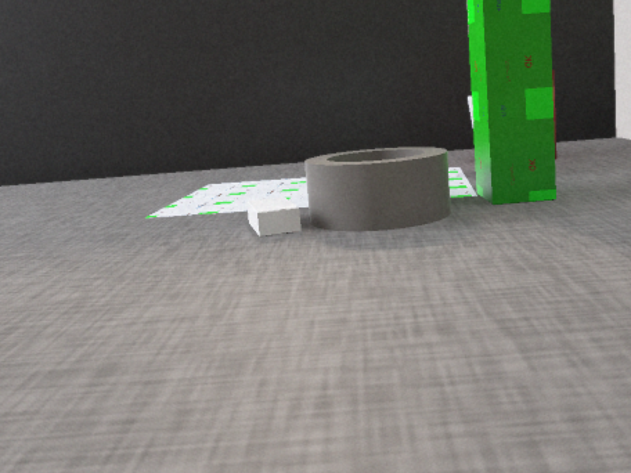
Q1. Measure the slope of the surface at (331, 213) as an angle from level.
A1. 90 degrees

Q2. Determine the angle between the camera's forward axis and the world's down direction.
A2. 78 degrees

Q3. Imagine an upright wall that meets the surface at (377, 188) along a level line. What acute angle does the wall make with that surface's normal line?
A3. 90 degrees

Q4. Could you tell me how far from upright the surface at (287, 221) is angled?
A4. 0 degrees

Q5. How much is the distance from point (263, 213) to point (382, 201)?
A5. 86 mm

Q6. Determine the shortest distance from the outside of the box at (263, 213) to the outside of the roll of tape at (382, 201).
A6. 12 mm

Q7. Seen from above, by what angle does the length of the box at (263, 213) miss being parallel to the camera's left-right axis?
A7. 77 degrees

